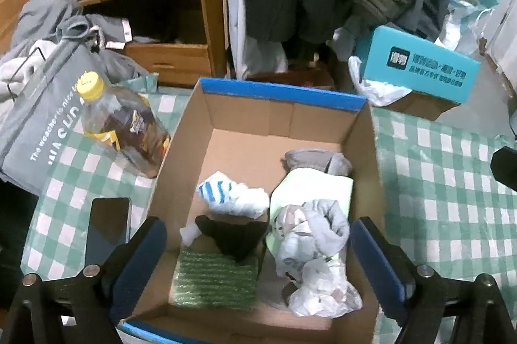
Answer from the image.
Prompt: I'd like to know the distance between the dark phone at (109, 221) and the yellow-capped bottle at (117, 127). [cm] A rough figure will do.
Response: 17

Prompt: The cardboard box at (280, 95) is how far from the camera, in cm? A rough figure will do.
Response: 31

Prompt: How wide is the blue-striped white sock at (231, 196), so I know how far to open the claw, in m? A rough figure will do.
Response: 0.04

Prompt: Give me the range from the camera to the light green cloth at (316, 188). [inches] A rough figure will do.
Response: 11

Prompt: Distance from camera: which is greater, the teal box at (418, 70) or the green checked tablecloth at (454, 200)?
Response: teal box

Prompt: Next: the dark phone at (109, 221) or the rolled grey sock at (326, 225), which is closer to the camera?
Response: rolled grey sock

